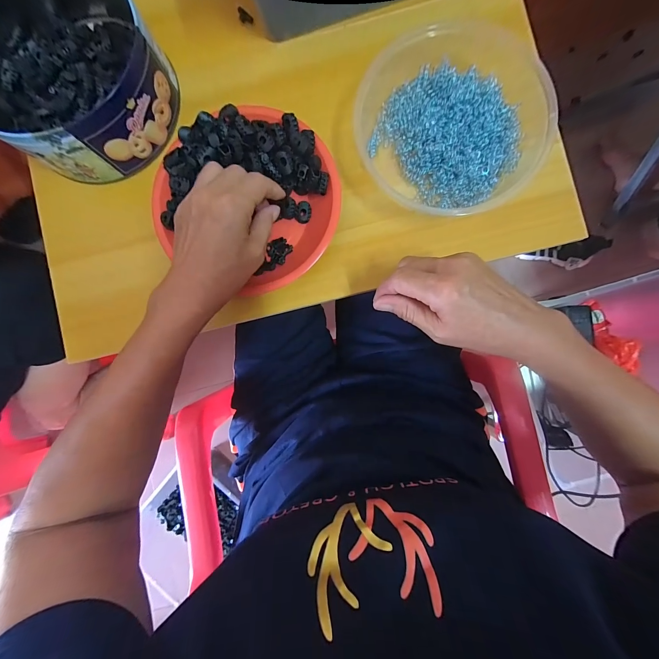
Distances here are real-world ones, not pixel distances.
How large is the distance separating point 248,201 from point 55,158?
0.760 feet

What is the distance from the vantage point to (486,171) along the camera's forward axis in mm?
292

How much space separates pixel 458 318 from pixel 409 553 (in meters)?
0.163

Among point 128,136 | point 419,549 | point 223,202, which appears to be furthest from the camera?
point 128,136

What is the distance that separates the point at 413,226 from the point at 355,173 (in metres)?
0.088

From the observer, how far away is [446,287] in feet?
0.710

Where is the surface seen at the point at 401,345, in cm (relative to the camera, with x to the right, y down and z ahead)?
(10.3, 2.3, 41.3)

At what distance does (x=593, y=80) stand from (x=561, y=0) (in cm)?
24.8

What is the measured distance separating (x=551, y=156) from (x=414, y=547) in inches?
16.05

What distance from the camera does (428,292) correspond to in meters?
0.224

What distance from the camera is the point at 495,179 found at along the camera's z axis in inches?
11.55

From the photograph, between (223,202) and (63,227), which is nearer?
(223,202)

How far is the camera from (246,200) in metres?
0.231

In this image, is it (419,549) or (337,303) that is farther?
(337,303)

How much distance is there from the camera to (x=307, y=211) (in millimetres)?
315

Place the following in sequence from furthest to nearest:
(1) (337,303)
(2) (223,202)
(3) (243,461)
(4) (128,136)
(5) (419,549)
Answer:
(1) (337,303) → (3) (243,461) → (4) (128,136) → (2) (223,202) → (5) (419,549)

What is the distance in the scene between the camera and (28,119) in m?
0.306

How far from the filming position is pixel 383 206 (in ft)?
1.043

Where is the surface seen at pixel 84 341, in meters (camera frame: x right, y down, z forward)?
(-0.306, 0.015, 0.357)

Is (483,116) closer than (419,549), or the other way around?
(419,549)

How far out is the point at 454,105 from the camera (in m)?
0.294

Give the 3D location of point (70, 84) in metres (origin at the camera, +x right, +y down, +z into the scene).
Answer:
(-0.264, -0.250, 0.293)

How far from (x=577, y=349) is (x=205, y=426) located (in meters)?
0.420
